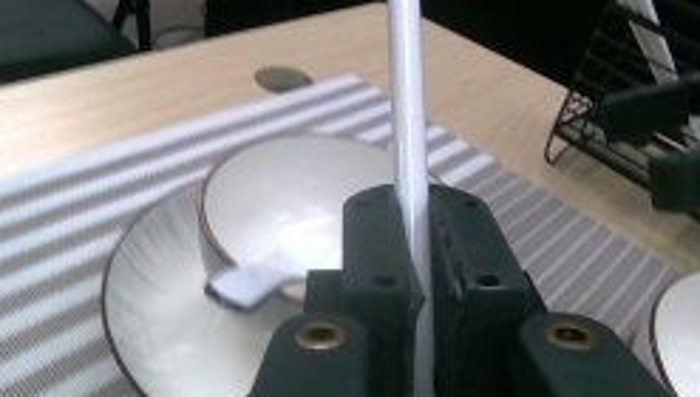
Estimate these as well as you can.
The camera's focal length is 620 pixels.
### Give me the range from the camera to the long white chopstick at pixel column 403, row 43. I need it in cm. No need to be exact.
Roughly 11 cm from the viewpoint.

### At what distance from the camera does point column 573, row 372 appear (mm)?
Point column 573, row 372 sits about 64 mm away.

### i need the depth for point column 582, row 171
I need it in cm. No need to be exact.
48 cm.

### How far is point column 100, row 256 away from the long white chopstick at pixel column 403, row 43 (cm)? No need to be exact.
I'd say 24 cm.

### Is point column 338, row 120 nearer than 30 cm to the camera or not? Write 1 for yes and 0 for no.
0

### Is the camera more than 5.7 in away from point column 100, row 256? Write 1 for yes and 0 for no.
1

